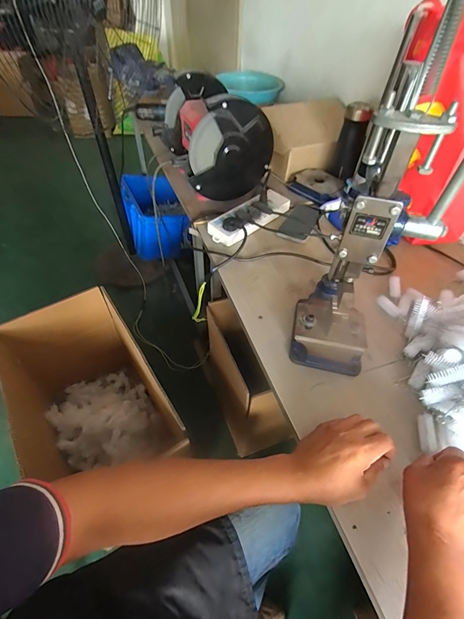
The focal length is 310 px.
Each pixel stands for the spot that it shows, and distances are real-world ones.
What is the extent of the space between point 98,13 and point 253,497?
1365mm

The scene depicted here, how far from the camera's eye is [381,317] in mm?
610

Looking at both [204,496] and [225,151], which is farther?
[225,151]

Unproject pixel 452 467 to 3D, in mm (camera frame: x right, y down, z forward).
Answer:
(241, 173, 340)

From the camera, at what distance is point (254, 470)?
0.37 metres

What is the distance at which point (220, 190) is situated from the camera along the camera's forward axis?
847mm

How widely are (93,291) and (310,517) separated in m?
0.98

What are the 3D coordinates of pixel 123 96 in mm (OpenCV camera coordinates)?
(-579, -1141, 1695)

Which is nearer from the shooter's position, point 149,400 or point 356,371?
point 356,371

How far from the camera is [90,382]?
1188 mm

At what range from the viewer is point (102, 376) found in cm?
123.0

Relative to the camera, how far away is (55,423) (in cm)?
93.8

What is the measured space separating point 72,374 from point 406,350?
1.07 meters

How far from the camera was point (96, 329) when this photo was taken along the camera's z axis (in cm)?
106.1

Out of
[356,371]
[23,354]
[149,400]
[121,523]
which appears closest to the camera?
[121,523]

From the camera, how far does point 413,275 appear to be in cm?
75.0

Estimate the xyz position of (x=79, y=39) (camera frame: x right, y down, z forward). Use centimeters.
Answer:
(-56.2, -99.2, 116.9)

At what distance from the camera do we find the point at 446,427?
0.44 m

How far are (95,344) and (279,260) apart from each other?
29.57 inches

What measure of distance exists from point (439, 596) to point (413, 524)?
0.195ft

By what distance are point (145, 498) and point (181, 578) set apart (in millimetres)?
229

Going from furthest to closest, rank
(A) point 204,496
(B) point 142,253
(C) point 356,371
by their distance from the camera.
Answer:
(B) point 142,253, (C) point 356,371, (A) point 204,496

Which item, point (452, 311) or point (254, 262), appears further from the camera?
point (254, 262)
